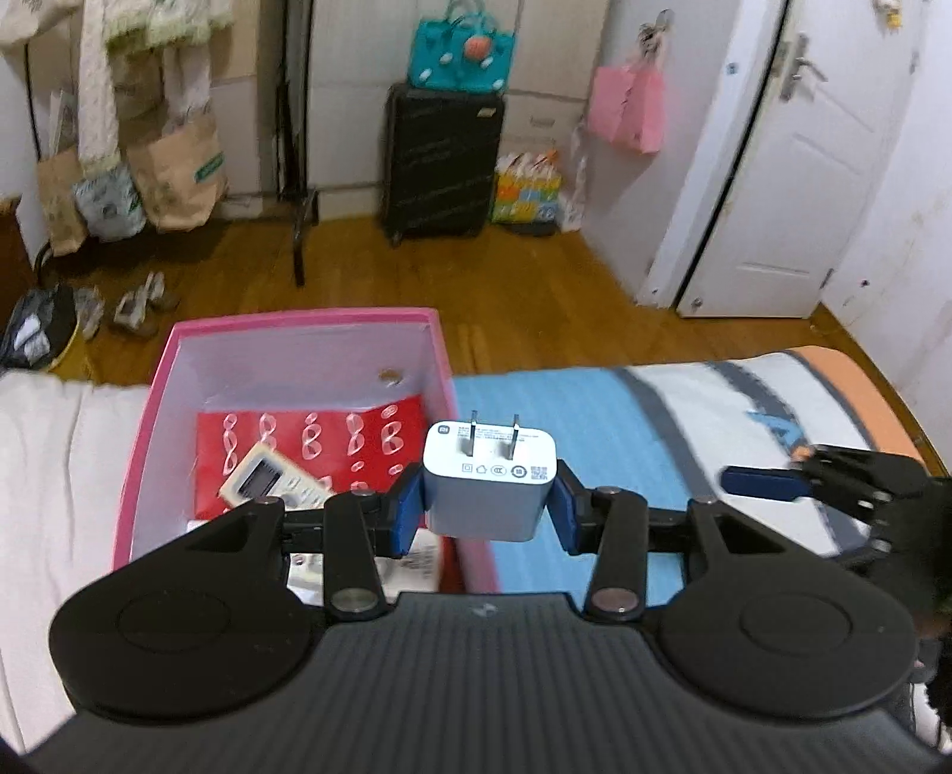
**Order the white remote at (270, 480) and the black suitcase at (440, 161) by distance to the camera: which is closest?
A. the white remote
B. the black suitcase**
A.

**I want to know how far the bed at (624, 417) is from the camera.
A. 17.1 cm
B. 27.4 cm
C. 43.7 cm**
C.

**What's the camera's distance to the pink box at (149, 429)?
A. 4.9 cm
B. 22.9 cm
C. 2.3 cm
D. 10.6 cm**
B.

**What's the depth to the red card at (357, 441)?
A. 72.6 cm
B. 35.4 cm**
B.

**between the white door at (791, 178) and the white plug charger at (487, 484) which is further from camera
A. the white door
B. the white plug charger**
A.

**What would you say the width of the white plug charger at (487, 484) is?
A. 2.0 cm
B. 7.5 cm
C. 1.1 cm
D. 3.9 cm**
D.

